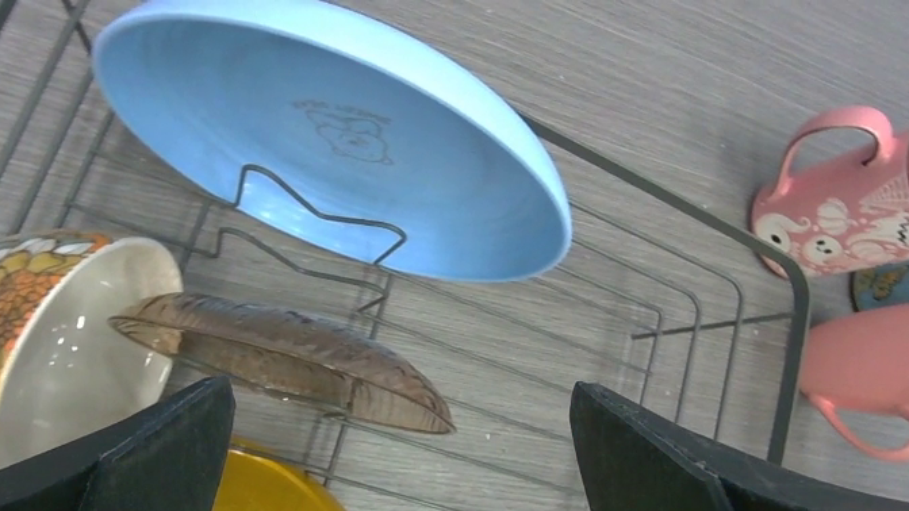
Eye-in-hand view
Operator: teleop check: sideways distance from claw to the plain salmon mug @ [893, 357]?
Robot: right by 12.9 inches
Operator: Which side of the fingers is the dish rack @ [635, 321] on, and how far over?
Robot: right by 6.6 inches
Operator: What depth does the camera see the dish rack @ [635, 321] at?
Robot: 16.6 inches
Operator: Left/right offset of the light blue plate @ [288, 87] with respect to the end effector?
Robot: left by 1.7 inches
